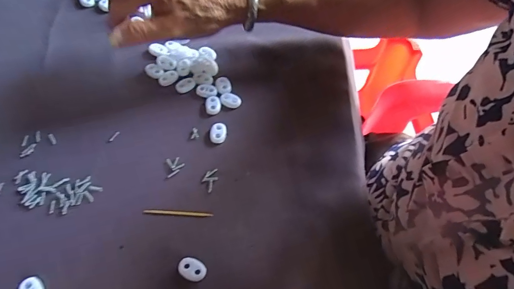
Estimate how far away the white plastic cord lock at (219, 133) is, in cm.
36.0
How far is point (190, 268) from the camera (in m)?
0.286
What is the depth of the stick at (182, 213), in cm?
31.6
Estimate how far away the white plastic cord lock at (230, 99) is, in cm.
38.3
